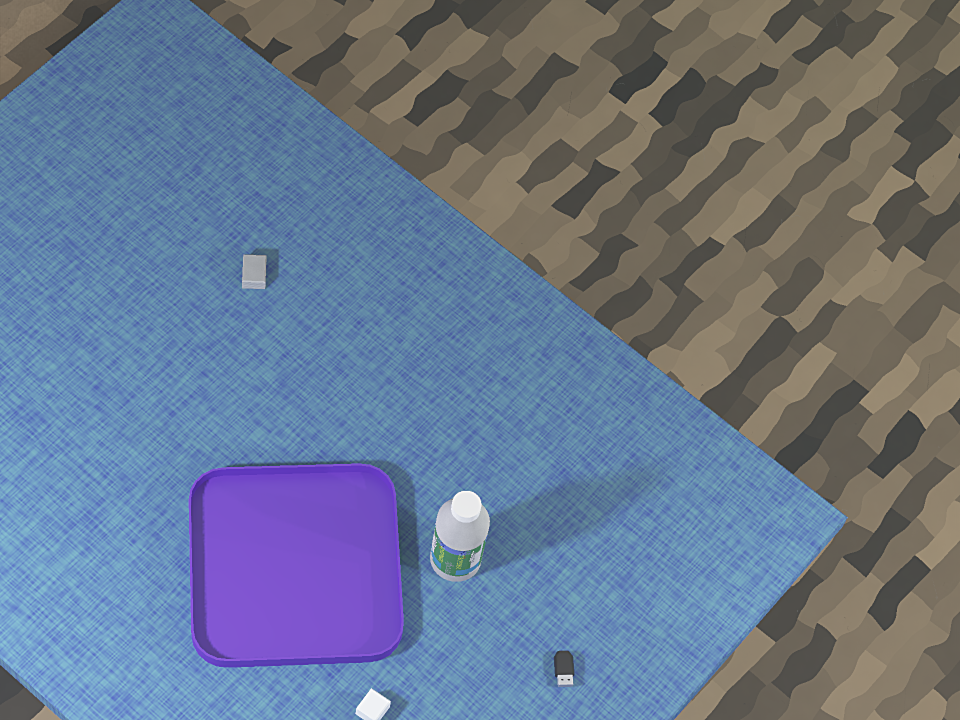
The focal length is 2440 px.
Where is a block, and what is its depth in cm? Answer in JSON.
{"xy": [373, 706], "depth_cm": 250.9}
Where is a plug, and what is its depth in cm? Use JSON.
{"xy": [564, 668], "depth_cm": 255.6}
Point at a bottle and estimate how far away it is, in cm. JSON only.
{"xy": [459, 537], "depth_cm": 251.1}
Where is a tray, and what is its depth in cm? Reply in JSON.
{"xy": [294, 565], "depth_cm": 259.2}
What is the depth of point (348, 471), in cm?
264.7
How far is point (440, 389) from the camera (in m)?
2.71
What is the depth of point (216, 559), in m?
2.59
